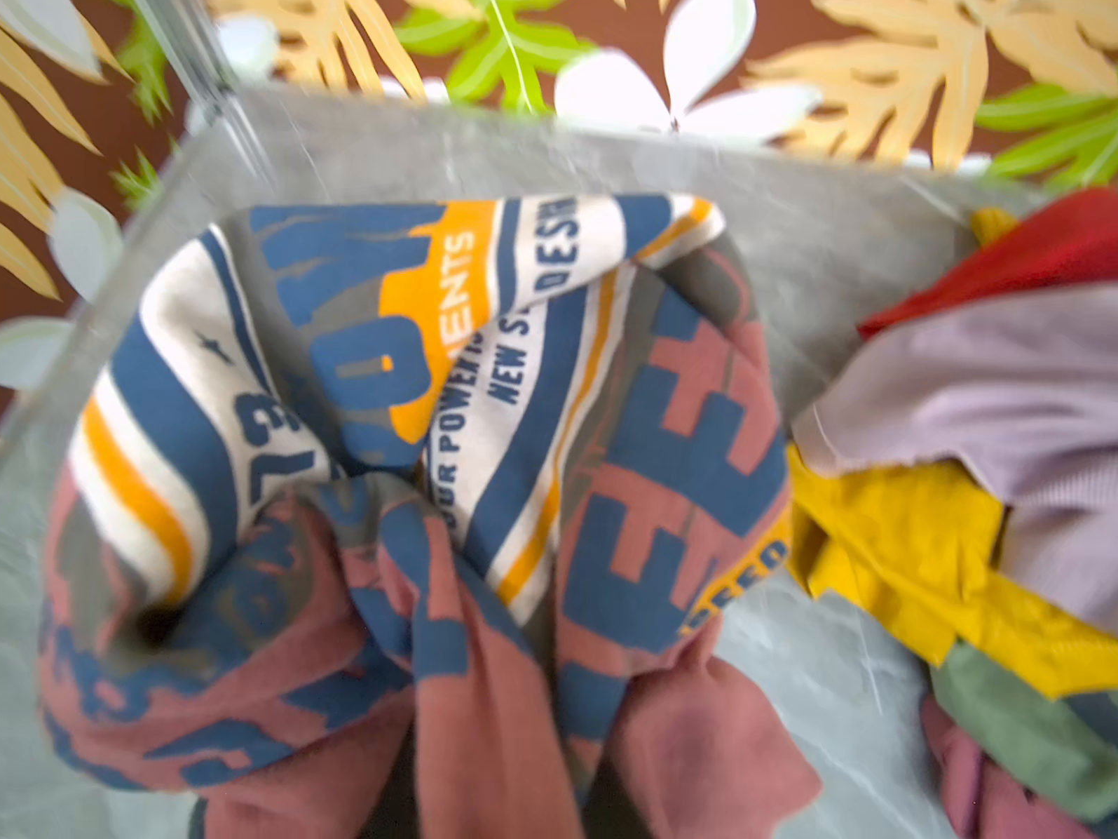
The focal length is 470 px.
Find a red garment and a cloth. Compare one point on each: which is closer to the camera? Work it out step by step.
Red garment: at (994, 808), depth ≈ 21.7 cm
Cloth: at (896, 530), depth ≈ 25.4 cm
Compare the depths: 21.7 < 25.4
Closer to the camera: red garment
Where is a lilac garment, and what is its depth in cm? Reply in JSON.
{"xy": [1027, 384], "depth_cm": 20.7}
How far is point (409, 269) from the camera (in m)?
0.074
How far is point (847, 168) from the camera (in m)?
0.416
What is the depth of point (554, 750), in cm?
6.6
